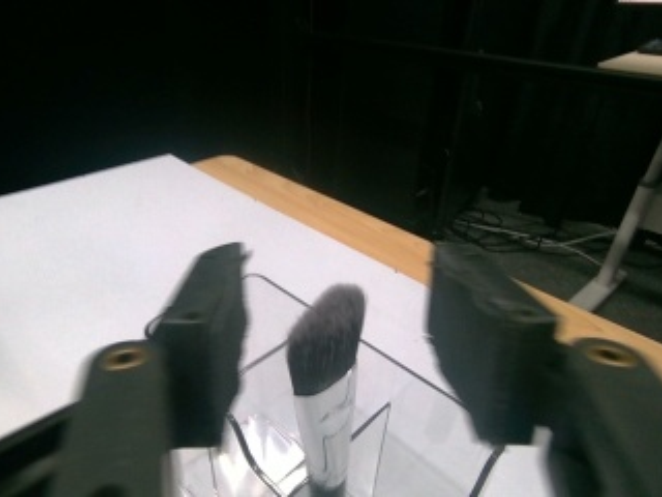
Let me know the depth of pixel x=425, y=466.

25 centimeters.

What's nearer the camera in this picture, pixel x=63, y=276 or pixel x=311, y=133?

Pixel x=63, y=276.

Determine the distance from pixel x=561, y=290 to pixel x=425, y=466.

156 centimeters.

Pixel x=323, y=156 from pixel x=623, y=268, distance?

121 centimeters.

